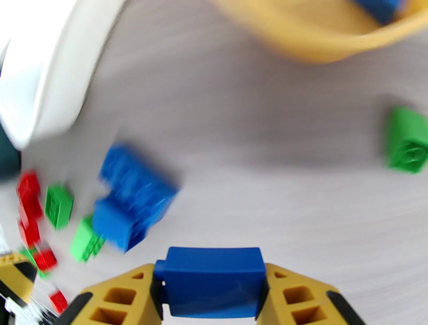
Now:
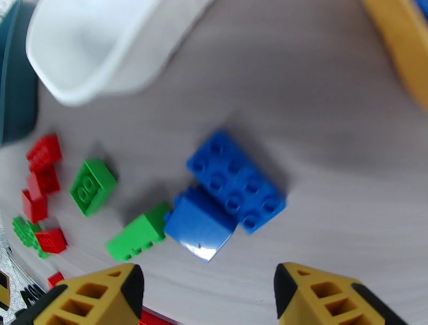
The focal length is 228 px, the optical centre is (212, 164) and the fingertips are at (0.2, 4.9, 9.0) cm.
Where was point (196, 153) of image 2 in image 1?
[104, 166]
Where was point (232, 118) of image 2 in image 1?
[126, 131]
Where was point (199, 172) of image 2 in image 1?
[109, 180]
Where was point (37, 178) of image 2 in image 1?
[24, 208]
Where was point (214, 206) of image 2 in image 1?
[116, 206]
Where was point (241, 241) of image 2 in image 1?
[153, 232]
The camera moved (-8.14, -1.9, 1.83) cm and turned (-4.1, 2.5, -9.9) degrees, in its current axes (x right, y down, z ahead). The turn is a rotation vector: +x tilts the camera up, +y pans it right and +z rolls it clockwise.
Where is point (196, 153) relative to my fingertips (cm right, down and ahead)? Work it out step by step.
Match in image 1: (104, 166)
Lens distortion: too large to triangulate
Depth ≈ 13.9 cm
Right of the camera = (x - centre x) · depth / focal length = (196 - 212) · 13.9 / 228 = -1.0 cm
Down from the camera = (y - centre y) · depth / focal length = (153 - 164) · 13.9 / 228 = -0.7 cm
From the fingertips = (right, down, depth) - fingertips = (-1.0, -0.7, 13.9) - (0.2, 4.9, 9.0) = (-1.2, -5.6, 4.9) cm
If I closed now, would that point be between the fingertips? no
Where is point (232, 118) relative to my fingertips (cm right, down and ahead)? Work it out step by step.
Match in image 1: (126, 131)
Lens distortion: small
Corrected for the turn = (126, 131) rotated by (4.1, -2.5, 9.9) degrees = (122, 98)
Parallax in x = 122 - 232 = -110 px
Pixels from centre = 122 - 212 = -90 px
Depth = (focal length · move right - pixels from centre · move ahead) / parallax = (228 · (-8.14) - (-90) · 1.83) / (-110) = (-1855.92 - (-164.7)) / (-110) = -1691.22 / (-110) = 15.4 cm
Right of the camera = (x - centre x) · depth / focal length = (232 - 212) · 15.4 / 228 = 1.4 cm
Down from the camera = (y - centre y) · depth / focal length = (118 - 164) · 15.4 / 228 = -3.1 cm
From the fingertips = (right, down, depth) - fingertips = (1.4, -3.1, 15.4) - (0.2, 4.9, 9.0) = (1.2, -8.0, 6.4) cm
If I closed now, would that point be between the fingertips? no
